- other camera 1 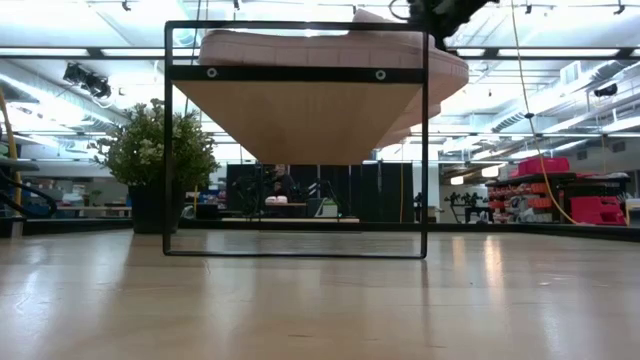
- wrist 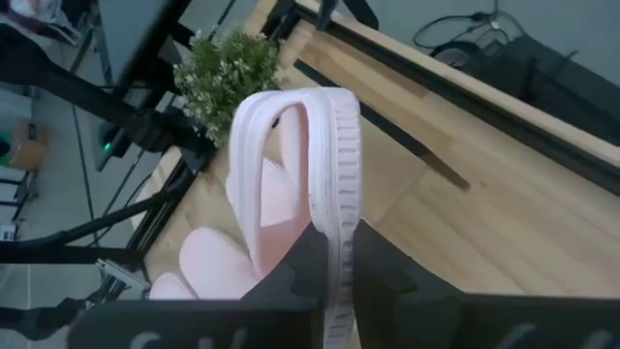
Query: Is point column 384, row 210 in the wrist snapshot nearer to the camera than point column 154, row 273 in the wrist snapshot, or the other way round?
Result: point column 384, row 210 in the wrist snapshot
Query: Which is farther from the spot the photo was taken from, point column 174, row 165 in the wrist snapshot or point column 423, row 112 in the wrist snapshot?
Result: point column 174, row 165 in the wrist snapshot
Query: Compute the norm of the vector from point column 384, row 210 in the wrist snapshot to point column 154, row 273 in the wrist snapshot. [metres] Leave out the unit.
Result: 0.638
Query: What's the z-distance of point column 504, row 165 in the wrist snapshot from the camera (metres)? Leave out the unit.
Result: 0.380
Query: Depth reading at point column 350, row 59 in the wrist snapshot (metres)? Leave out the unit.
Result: 0.568
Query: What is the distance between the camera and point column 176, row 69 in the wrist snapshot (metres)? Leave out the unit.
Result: 0.491
